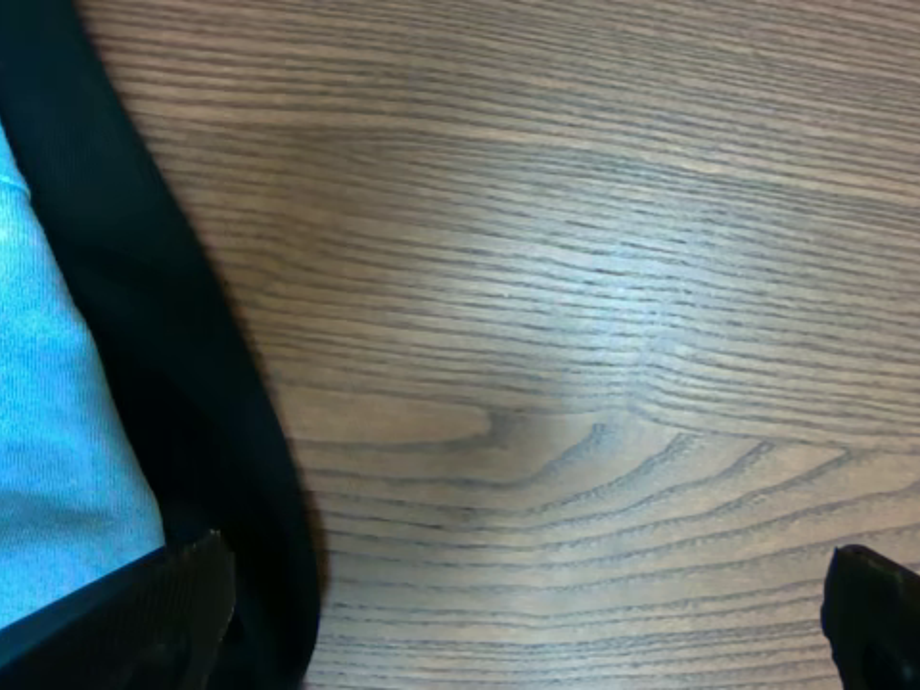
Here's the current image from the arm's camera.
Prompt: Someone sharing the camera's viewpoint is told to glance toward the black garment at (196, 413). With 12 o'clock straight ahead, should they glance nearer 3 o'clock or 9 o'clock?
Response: 9 o'clock

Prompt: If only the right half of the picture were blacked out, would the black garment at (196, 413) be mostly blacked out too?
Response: No

